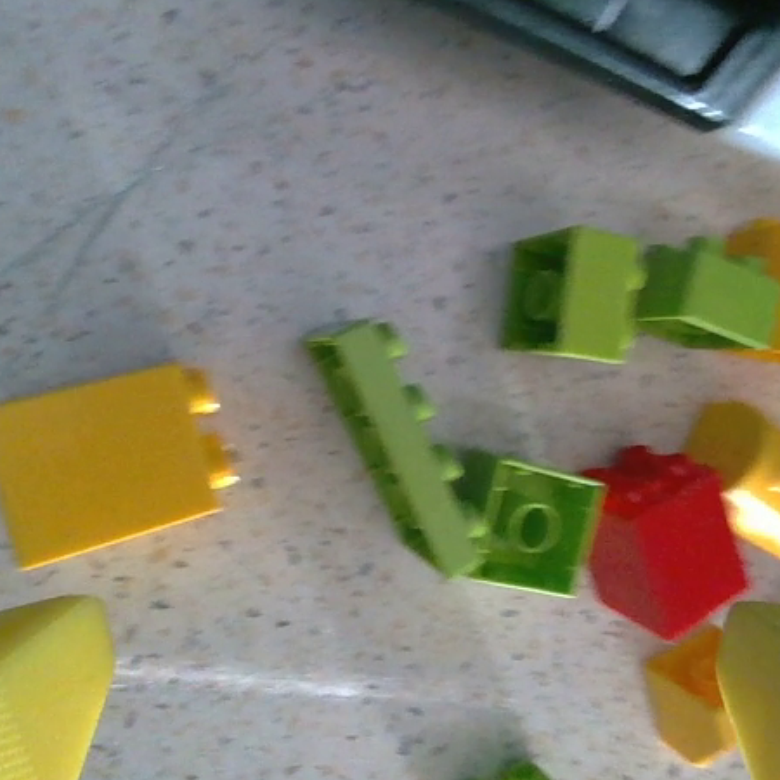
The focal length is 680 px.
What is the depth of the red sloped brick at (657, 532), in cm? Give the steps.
True size ≈ 5.2 cm
Edge pixels: (636, 446), (683, 633)
Apparent size = √((683 − 636)² + (633 − 446)²) = 193 px
Depth = focal length × true size ÷ apparent size = 680 × 5.2 ÷ 193 = 18.3 cm
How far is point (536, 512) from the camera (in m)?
0.178
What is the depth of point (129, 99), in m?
0.155
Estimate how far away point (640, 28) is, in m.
0.158
